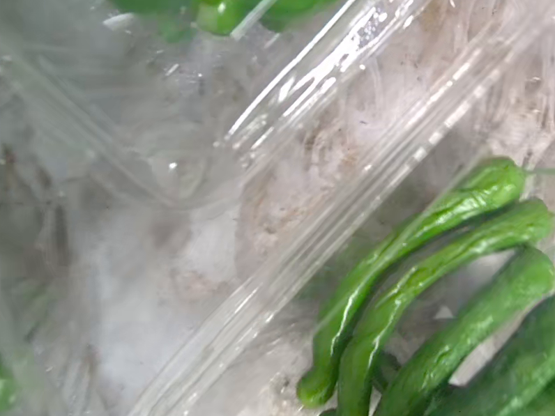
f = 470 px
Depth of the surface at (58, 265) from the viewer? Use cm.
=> 16.6 centimetres from the camera.
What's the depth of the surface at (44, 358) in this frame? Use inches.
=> About 6.7 inches from the camera.
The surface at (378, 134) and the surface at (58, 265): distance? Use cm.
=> 10.8 centimetres or so.
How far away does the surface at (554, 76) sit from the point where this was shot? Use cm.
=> I'd say 16.5 centimetres.
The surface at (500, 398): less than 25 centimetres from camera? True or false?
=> True.
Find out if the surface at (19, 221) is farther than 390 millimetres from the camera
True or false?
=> False.
